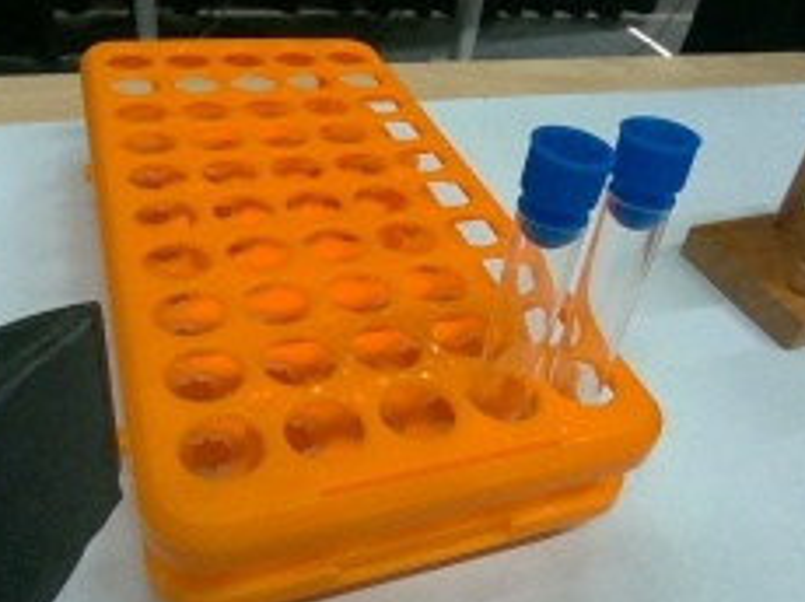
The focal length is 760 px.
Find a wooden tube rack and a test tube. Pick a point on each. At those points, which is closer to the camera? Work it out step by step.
Wooden tube rack: pixel (771, 257), depth ≈ 31.8 cm
Test tube: pixel (568, 155), depth ≈ 14.4 cm
Comparison: 14.4 < 31.8
Closer to the camera: test tube
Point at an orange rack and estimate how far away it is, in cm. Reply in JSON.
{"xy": [302, 222], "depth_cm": 23.1}
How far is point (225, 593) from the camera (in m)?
0.165
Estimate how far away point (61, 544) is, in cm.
7.5
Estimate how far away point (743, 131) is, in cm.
45.8
